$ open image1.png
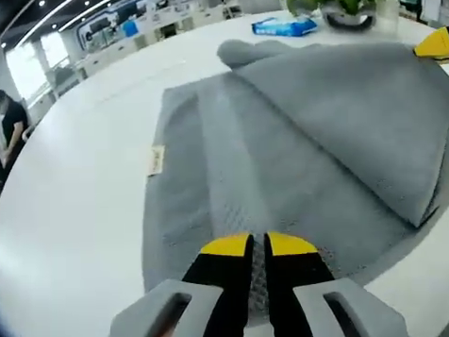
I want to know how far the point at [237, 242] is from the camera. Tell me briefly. Somewhere near 101 mm.
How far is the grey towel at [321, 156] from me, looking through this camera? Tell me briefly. Approximately 156 mm.
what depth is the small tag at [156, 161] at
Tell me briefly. Roughly 211 mm from the viewpoint.
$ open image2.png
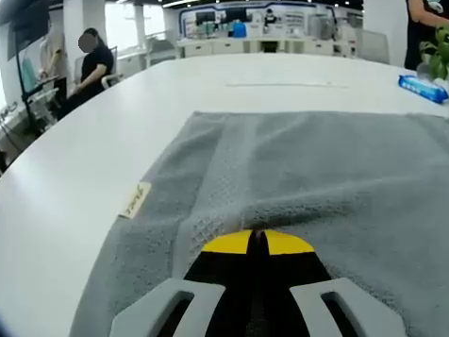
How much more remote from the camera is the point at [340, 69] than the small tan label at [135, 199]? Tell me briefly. 356 mm farther.
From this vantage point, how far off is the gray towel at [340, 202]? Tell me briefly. Roughly 125 mm.
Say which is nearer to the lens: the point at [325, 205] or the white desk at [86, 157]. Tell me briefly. The point at [325, 205] is closer.
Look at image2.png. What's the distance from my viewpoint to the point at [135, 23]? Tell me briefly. I'd say 4087 mm.
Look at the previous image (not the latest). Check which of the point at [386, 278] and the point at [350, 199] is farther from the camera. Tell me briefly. The point at [350, 199] is further.
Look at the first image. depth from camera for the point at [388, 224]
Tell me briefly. Somewhere near 102 mm.
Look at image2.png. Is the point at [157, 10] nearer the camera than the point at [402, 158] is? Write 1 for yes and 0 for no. 0
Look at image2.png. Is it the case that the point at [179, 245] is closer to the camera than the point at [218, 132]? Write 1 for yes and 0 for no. 1
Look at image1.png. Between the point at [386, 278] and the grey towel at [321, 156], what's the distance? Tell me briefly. Close to 115 mm.
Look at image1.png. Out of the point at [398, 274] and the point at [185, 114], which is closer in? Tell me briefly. The point at [398, 274], by the look of it.
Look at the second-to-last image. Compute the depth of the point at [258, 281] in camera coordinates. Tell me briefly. Around 106 mm.
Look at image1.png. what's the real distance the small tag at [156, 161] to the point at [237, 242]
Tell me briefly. Around 144 mm.
